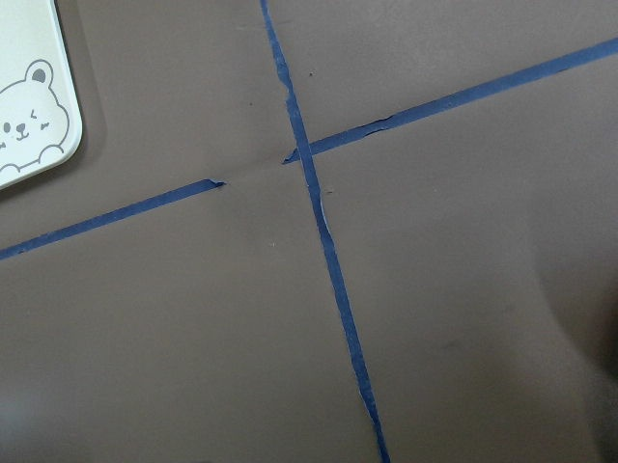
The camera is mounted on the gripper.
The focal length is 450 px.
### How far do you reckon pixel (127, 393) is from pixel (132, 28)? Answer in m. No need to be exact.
0.33 m

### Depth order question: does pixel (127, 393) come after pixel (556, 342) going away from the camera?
yes

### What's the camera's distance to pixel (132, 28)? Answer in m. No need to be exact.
0.41 m

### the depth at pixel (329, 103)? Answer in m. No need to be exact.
0.35 m

